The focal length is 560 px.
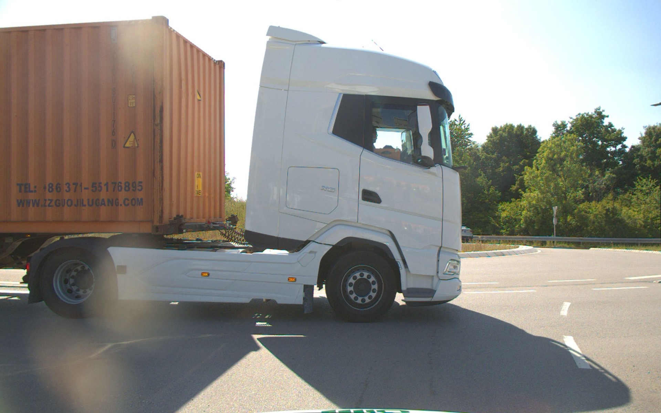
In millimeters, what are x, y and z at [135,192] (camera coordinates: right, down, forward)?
(-2776, -138, 7708)

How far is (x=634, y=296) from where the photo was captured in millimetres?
10297

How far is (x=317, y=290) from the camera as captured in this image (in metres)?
7.58

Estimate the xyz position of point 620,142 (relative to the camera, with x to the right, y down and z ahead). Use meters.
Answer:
(31.35, -6.37, 61.31)

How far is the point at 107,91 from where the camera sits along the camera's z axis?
7.83 meters

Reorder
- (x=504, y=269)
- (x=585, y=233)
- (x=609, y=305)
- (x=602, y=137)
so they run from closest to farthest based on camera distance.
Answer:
1. (x=609, y=305)
2. (x=504, y=269)
3. (x=585, y=233)
4. (x=602, y=137)

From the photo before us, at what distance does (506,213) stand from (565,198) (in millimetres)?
4974

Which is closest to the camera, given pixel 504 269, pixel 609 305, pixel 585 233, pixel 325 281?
pixel 325 281

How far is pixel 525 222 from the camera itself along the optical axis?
46469mm

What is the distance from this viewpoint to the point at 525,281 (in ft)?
40.8

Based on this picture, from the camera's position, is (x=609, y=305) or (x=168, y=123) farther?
(x=609, y=305)

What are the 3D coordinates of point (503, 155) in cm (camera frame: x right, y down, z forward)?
(2020, -544, 6698)

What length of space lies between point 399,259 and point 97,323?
4146 millimetres

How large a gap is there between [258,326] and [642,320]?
5.45 meters

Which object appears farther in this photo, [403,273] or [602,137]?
[602,137]

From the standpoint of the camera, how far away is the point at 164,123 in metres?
8.41

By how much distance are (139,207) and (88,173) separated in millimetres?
893

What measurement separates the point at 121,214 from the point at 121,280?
2.86 ft

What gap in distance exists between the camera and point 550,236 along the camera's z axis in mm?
41661

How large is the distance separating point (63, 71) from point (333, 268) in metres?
4.64

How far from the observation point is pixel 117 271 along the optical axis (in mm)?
7701

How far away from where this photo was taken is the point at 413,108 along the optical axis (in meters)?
7.82

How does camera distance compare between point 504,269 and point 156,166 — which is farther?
point 504,269
